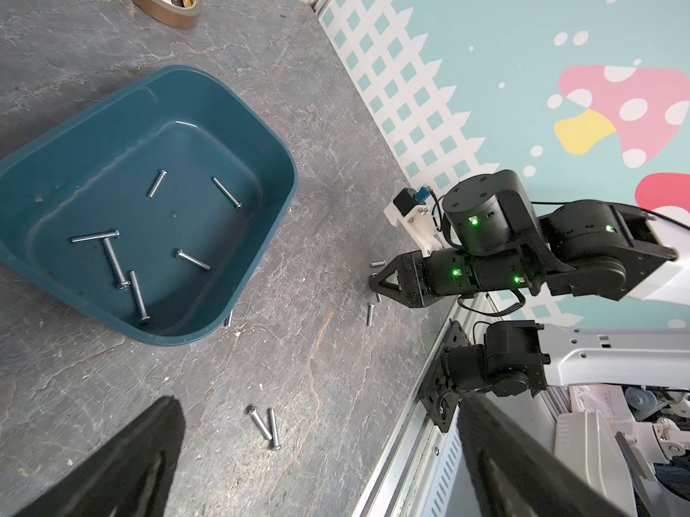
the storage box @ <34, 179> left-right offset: 19.2 cm to the left.
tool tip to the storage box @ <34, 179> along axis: 13.4 cm.
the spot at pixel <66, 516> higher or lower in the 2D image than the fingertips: Lower.
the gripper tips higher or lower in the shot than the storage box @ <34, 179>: Lower.
